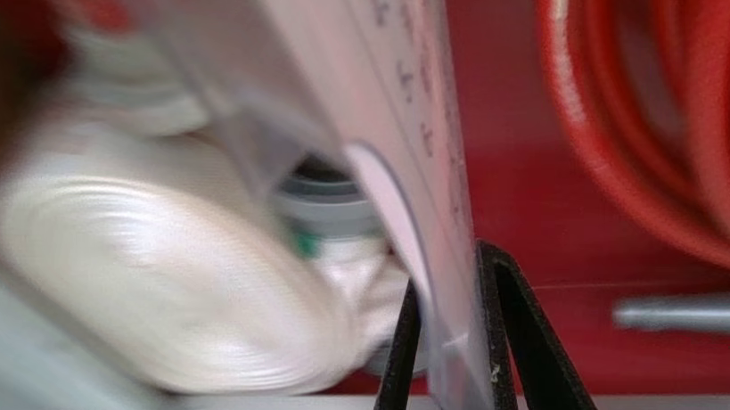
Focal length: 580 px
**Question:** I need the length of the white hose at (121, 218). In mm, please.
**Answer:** 296 mm

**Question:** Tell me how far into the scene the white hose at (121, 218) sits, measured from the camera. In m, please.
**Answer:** 0.342 m

